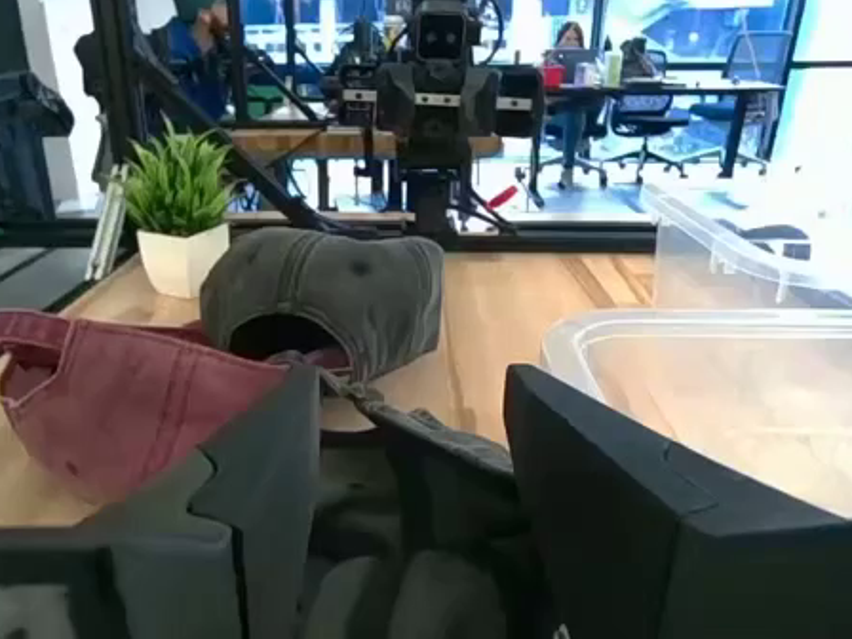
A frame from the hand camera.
<question>Is the grey cap near (358, 286) on the gripper's right or left side? Answer in a sentence.</question>
<answer>With the gripper as reference, the grey cap near (358, 286) sits to the left.</answer>
<question>Tell me the along-axis distance from the gripper's tips to the grey cap near (358, 286). Answer in a sentence.</question>
<answer>The axial distance from the jaws to the grey cap near (358, 286) is 25 centimeters.</answer>
